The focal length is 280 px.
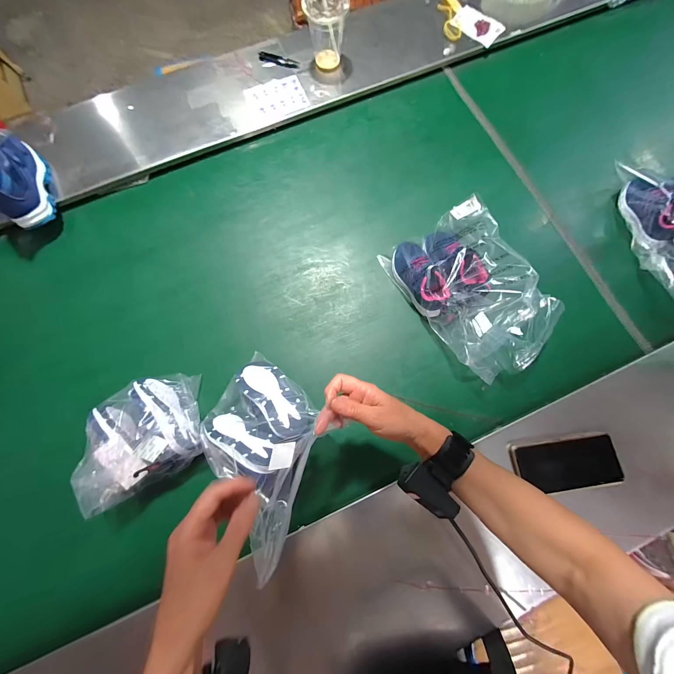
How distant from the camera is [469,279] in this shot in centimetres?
51.7

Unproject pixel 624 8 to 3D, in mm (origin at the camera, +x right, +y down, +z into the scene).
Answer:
(740, -847, 728)

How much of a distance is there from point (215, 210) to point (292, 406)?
1.463 ft

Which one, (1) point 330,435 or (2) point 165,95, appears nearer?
(1) point 330,435

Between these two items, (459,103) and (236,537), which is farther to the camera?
(459,103)

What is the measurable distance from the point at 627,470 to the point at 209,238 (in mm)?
892

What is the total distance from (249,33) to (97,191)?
1.99 m

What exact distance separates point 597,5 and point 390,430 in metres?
1.21

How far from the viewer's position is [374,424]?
329 millimetres

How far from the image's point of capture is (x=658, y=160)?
0.64 metres

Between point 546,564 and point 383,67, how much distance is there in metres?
0.97

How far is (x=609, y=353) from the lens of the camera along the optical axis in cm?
55.3

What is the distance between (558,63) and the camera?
65.4 centimetres

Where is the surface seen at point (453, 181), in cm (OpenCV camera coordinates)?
(26.3, -35.1, 63.7)

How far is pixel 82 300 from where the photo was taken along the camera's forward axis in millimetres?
535

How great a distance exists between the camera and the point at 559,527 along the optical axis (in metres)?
0.29

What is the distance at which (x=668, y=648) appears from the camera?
19.3 cm

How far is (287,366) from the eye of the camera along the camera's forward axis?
54.4 centimetres

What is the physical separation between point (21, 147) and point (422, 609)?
3.826 ft

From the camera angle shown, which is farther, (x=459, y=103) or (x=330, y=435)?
(x=459, y=103)

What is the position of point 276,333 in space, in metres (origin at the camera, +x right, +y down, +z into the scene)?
(-0.118, -0.007, 0.550)

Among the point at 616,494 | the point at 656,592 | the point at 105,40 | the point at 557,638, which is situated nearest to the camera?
the point at 656,592

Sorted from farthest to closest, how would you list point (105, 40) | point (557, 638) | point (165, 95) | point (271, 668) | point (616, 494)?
point (105, 40)
point (165, 95)
point (557, 638)
point (616, 494)
point (271, 668)
